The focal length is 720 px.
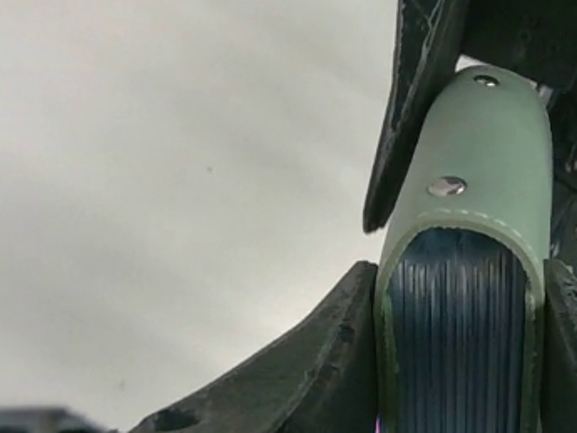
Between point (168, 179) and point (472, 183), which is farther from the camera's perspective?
point (168, 179)

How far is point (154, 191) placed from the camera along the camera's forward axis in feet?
1.50

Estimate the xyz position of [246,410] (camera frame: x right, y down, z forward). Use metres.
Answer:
(-0.004, 0.020, 0.080)

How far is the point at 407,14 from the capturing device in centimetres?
18.7

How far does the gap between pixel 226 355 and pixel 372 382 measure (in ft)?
1.05

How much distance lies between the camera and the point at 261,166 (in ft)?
1.58

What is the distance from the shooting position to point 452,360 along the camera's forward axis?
0.12 metres

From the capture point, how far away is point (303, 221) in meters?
0.48

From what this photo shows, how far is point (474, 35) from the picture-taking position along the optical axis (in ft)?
0.75

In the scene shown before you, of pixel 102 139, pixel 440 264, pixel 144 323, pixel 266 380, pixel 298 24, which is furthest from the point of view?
pixel 298 24

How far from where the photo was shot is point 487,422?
4.97 inches

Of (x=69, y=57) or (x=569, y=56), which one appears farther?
(x=69, y=57)

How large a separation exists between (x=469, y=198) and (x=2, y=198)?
0.35 m

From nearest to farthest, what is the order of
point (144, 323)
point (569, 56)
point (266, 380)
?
point (266, 380)
point (569, 56)
point (144, 323)

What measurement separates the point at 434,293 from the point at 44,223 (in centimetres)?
34.6

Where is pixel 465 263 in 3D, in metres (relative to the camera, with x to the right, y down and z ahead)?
(0.030, 0.008, 0.122)

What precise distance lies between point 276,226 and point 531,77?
262mm

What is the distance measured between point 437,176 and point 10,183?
0.34 meters

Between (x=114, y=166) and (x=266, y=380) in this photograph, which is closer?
(x=266, y=380)

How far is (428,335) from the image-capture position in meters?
0.13

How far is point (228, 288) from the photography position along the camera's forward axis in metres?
0.45

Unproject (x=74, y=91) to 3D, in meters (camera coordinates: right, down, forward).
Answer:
(-0.121, -0.075, 0.464)

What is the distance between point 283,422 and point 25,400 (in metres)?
0.36
